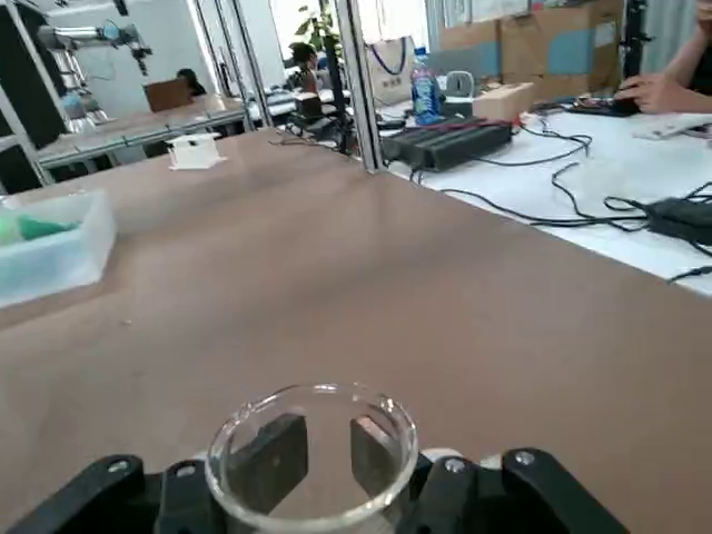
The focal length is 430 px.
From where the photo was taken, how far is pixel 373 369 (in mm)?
428

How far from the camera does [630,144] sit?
90.7cm

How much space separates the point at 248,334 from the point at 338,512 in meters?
0.406

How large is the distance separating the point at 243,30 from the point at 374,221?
1529 millimetres

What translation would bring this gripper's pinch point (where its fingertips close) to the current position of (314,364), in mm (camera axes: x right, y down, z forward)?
(-37, 46, 297)

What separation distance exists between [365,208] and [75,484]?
0.766m

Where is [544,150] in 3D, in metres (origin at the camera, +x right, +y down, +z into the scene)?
(0.420, -0.266, 0.964)

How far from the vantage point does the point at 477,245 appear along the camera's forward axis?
24.36 inches

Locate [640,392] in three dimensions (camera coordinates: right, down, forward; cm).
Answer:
(22.8, 9.9, 34.4)

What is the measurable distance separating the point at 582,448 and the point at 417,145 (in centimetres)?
79.6

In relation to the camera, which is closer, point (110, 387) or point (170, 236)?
point (110, 387)

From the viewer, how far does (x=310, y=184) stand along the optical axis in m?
1.060

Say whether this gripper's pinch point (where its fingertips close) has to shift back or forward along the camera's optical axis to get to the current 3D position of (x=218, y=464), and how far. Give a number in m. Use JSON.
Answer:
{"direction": "back", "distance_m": 0.055}

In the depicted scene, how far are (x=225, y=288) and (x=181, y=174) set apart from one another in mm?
1005

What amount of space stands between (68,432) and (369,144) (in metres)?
0.819

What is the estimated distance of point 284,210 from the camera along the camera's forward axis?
92.3 cm

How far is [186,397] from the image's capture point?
0.444 m

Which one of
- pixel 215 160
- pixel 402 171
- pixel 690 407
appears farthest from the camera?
pixel 215 160

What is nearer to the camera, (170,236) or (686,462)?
(686,462)

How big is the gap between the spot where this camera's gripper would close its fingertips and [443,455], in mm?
57

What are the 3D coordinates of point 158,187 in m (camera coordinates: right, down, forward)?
(-0.631, -0.258, 1.359)

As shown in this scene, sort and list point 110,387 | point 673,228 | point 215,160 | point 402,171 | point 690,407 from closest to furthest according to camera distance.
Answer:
1. point 690,407
2. point 110,387
3. point 673,228
4. point 402,171
5. point 215,160

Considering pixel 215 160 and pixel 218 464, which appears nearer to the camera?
pixel 218 464

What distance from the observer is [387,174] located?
3.331 ft

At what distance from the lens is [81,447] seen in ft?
1.334

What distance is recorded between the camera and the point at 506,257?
0.571 metres

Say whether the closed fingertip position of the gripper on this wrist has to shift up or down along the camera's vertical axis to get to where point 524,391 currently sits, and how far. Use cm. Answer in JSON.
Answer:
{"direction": "down", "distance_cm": 5.0}
